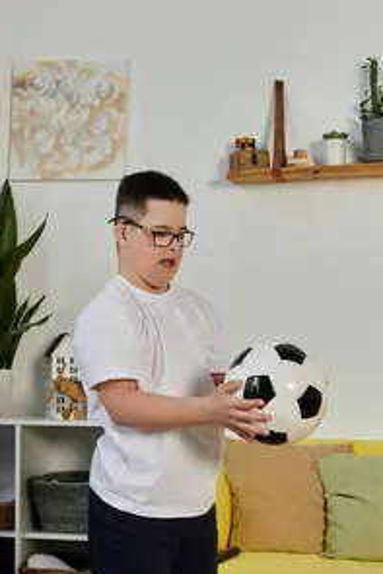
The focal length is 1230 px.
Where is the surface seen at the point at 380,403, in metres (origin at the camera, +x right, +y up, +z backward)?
(0.58, -0.36, -3.78)

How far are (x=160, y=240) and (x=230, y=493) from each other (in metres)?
1.13

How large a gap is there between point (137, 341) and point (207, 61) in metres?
1.76

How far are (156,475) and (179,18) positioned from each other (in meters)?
1.99

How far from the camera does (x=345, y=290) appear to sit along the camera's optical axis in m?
3.83

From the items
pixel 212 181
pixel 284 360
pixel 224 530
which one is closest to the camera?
pixel 284 360

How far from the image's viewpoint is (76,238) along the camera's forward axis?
4040mm

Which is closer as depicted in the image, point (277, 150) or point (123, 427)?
point (123, 427)

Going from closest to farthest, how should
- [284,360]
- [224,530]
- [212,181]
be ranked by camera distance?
[284,360], [224,530], [212,181]

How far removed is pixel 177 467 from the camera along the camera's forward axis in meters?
2.46

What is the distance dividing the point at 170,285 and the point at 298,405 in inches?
16.6

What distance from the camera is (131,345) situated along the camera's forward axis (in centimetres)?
242

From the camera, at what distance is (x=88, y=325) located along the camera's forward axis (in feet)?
8.08

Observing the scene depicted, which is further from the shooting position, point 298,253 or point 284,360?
point 298,253

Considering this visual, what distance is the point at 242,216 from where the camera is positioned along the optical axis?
392 cm

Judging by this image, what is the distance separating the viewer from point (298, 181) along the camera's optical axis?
153 inches

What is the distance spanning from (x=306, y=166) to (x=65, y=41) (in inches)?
36.8

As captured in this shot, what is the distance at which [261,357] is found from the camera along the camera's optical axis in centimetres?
240

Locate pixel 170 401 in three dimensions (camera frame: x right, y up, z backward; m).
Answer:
(-0.04, -0.22, -2.38)

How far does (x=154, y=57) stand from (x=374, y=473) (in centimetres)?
152

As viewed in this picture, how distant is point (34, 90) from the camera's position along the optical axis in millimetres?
4089

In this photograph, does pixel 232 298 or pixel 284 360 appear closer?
pixel 284 360

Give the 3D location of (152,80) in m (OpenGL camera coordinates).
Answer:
(-0.12, 0.66, -4.01)
